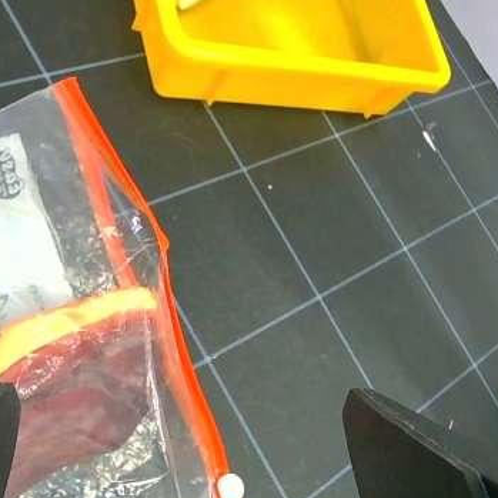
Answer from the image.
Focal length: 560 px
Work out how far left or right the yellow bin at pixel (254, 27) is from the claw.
Right 56 mm.
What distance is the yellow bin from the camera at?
452 mm.
